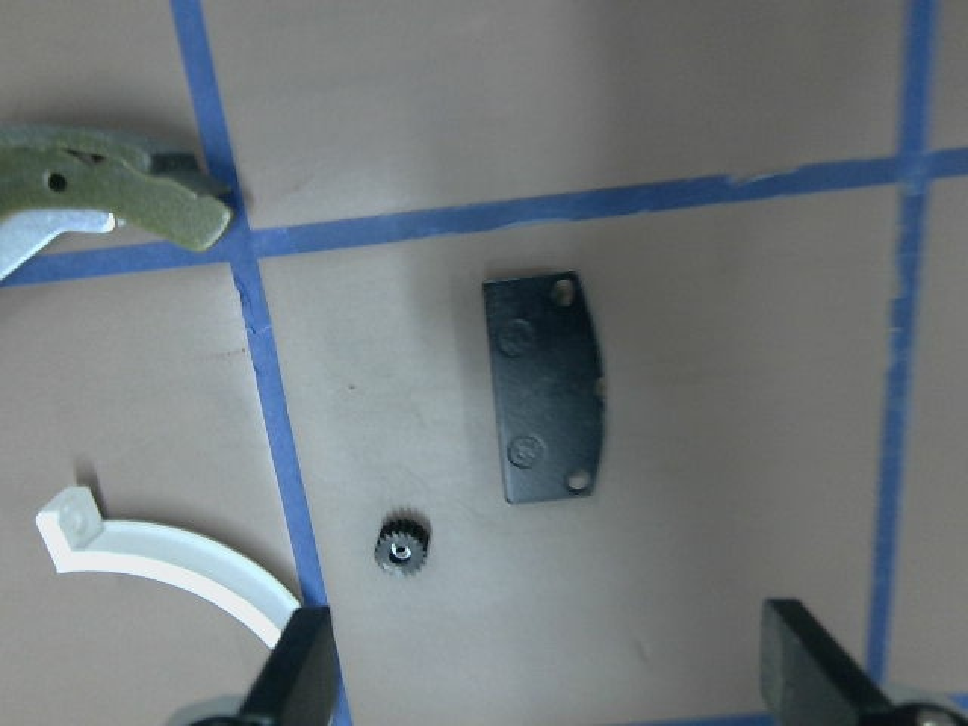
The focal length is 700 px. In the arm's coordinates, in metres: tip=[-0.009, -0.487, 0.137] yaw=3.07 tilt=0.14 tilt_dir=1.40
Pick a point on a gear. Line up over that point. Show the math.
Gear: pixel (404, 537)
Where the gripper would land: (526, 445)
Offset right in the picture ≈ -0.048 m
Offset up in the picture ≈ -0.040 m
Picture right, in the arm's axes = (cos(yaw), sin(yaw)) = (cos(3.07), sin(3.07)) = (-0.997, 0.072)
Picture up, in the arm's axes = (-sin(yaw), cos(yaw)) = (-0.072, -0.997)
Move = offset right * picture right + offset up * picture up = -0.048 * (-0.997, 0.072) + (-0.040) * (-0.072, -0.997) = (0.051, 0.036) m
New position = tip + move = (-0.009, -0.487) + (0.051, 0.036) = (0.042, -0.451) m
Distance to move = sqrt(0.051^2 + 0.036^2) = 0.062 m
Lined up to begin with (within 0.02 m)? 0.062 >= 0.02, so no
